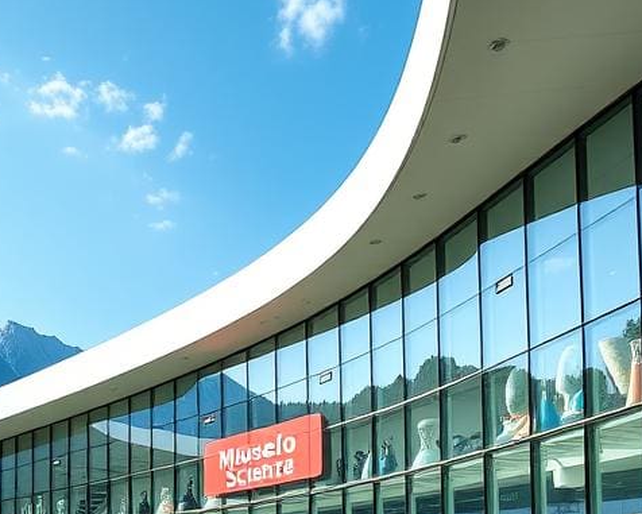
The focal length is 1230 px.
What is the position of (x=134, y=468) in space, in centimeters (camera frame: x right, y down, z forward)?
(-596, 676, 3860)

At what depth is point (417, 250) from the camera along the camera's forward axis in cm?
2652

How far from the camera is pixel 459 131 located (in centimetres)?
1970

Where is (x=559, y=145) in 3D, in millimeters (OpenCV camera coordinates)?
(3937, -1840, 20877)

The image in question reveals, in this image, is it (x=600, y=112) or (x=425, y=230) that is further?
(x=425, y=230)

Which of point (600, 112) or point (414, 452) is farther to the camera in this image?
point (414, 452)

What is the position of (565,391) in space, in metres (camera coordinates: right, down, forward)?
(4.03, 2.24, 20.46)

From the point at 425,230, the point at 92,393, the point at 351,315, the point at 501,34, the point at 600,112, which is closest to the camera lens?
the point at 501,34

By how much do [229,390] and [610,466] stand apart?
56.9 ft

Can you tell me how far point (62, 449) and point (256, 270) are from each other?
1630cm

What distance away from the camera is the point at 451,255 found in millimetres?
25184

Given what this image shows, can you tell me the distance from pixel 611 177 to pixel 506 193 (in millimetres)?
3495

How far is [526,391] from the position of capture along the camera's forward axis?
2173 cm

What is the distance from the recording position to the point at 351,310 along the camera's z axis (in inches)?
1172

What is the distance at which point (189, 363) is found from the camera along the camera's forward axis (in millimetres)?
35723

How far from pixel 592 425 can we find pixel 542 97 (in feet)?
17.0

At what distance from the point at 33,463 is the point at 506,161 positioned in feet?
92.7

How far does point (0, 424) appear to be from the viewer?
4293 centimetres

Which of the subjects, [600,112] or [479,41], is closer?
[479,41]

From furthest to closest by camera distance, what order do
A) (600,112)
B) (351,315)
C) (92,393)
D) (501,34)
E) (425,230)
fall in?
1. (92,393)
2. (351,315)
3. (425,230)
4. (600,112)
5. (501,34)

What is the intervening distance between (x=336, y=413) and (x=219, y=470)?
223 inches

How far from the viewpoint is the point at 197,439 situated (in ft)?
118

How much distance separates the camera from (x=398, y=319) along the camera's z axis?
27.4 m
